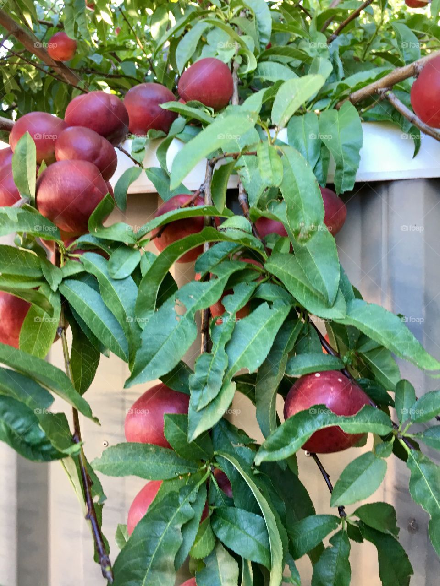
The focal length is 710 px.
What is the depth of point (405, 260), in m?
0.700
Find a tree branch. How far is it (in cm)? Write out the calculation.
Pixel: (84, 469)
Opposite edges: (63, 309), (110, 581)
Span in the image = sqrt((110 - 63)^2 + (581 - 309)^2) = 276 px
True span: about 20.3 cm
Depth = focal length * true span / span in the image = 710 * 20.3 / 276 = 52.2 cm
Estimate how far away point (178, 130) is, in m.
0.715
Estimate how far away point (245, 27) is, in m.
0.783
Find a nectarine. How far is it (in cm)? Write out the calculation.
Pixel: (333, 401)
Opposite edges: (316, 372), (340, 451)
Span in the image = sqrt((340 - 316)^2 + (451 - 372)^2) = 83 px
True span: about 6.4 cm
Depth = focal length * true span / span in the image = 710 * 6.4 / 83 = 54.7 cm
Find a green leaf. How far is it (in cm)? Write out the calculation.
Pixel: (316, 422)
Opposite edges: (259, 449), (384, 413)
Span in the image = sqrt((384 - 259)^2 + (449 - 413)^2) = 130 px
True span: about 9.3 cm
Depth = focal length * true span / span in the image = 710 * 9.3 / 130 = 50.8 cm
